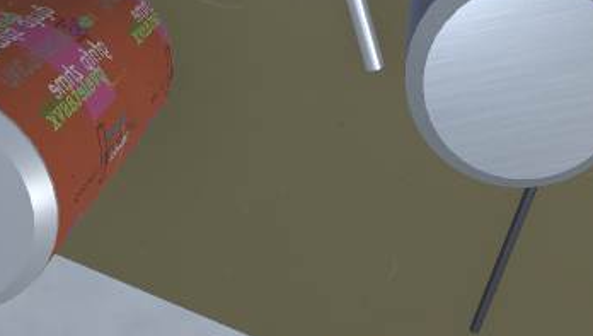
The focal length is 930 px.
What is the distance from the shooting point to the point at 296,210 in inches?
14.43

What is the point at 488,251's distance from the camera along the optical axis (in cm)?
36.3

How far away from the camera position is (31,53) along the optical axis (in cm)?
26.0

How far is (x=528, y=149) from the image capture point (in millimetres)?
201

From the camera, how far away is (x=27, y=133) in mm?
235
